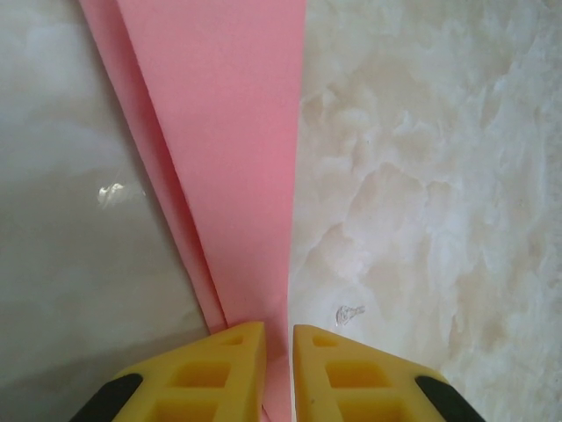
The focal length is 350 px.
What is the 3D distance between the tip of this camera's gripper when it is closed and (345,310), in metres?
0.031

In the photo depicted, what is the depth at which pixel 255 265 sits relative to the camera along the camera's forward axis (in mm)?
91

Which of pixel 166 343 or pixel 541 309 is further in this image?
pixel 541 309

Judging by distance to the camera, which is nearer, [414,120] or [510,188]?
[414,120]

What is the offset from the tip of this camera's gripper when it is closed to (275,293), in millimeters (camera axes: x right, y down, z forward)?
(-1, -12, 1)

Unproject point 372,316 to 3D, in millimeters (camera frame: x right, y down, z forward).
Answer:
(35, 37, 123)

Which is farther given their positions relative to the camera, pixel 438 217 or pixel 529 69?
pixel 529 69

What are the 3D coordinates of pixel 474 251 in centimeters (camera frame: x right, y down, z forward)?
(9.7, 1.8, 16.7)

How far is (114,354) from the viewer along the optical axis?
0.240 feet

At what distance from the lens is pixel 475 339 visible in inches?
6.72

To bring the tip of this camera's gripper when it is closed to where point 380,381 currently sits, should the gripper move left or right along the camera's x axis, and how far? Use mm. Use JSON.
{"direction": "right", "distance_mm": 20}

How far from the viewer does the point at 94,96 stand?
6.9 centimetres

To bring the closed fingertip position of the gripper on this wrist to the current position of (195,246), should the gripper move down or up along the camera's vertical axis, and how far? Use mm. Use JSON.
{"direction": "up", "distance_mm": 27}

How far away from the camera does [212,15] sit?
0.079m

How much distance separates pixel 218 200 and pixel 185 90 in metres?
0.026

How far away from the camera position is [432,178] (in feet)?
0.469

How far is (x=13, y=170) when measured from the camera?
0.062 metres

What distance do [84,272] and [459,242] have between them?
0.152 meters

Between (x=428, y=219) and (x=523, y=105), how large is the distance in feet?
0.377

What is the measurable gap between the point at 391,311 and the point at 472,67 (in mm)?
120

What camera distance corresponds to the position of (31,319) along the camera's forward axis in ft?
0.211

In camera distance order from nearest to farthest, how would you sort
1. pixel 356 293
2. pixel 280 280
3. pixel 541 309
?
pixel 280 280
pixel 356 293
pixel 541 309

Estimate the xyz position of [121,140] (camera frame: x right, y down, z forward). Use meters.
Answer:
(-0.032, -0.015, 0.072)

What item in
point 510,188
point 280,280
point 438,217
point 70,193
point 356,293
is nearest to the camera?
point 70,193

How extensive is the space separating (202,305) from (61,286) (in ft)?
0.100

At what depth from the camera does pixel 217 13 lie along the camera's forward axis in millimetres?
80

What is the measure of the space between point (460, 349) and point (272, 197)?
0.131m
